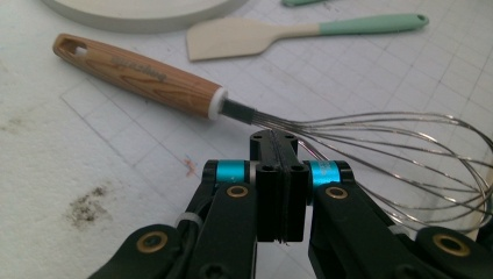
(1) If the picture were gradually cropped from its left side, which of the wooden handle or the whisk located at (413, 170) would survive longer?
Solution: the whisk
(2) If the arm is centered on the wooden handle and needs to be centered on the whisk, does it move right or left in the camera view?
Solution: right
